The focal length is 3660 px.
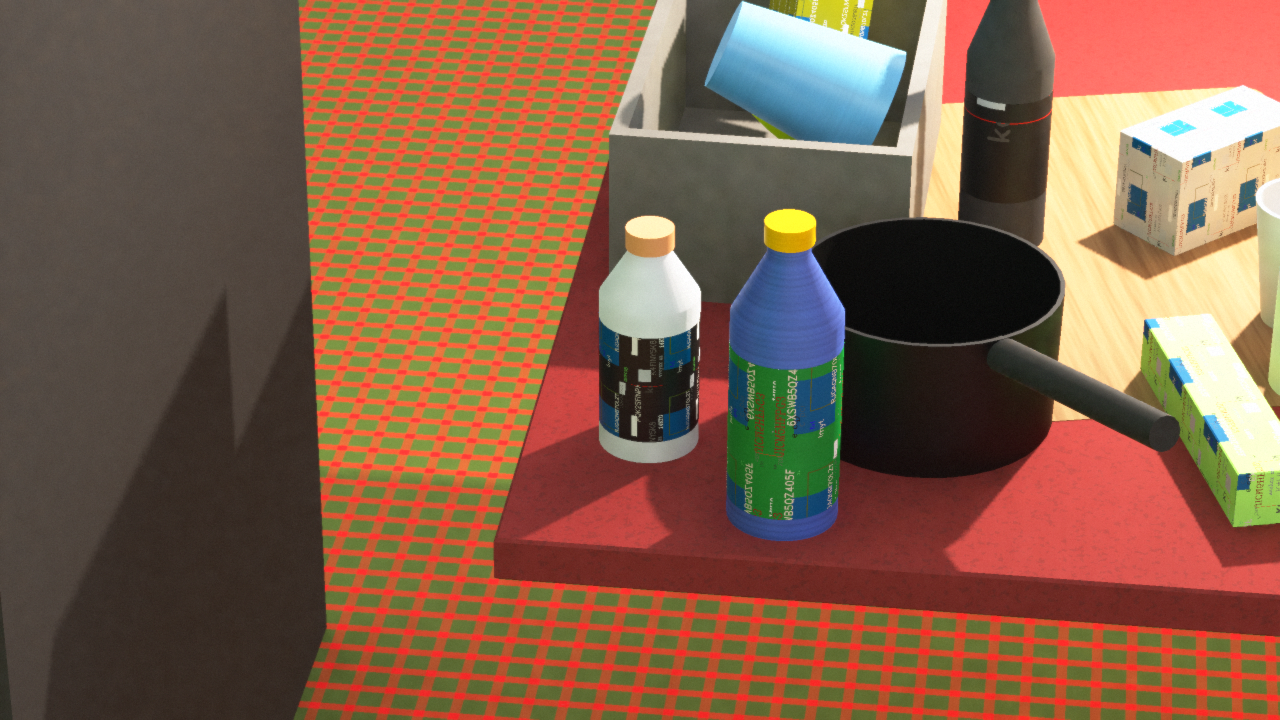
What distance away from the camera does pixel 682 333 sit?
224.1 cm

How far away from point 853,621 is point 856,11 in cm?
92.6

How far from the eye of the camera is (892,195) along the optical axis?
2.40 metres

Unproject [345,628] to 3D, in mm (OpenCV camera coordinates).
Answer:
(-268, 244, 3327)

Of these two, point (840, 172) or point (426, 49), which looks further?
point (426, 49)

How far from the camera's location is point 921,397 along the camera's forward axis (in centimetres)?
223.4

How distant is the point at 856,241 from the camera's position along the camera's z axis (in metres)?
2.35

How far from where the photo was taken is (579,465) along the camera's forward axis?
2276 mm

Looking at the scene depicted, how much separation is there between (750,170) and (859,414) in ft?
0.74

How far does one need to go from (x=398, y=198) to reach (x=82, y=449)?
1.66 m

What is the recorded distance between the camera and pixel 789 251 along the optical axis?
6.971 feet

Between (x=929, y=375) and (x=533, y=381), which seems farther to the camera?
(x=533, y=381)

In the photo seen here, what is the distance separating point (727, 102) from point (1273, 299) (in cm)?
48.1

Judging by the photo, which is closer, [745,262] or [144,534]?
[745,262]

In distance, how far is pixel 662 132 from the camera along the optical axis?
7.910 ft

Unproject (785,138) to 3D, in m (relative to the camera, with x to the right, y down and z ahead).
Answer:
(0.099, -0.151, 2.499)

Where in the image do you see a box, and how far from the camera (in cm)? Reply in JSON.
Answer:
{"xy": [1197, 170], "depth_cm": 249.6}

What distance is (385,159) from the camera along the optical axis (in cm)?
415.3
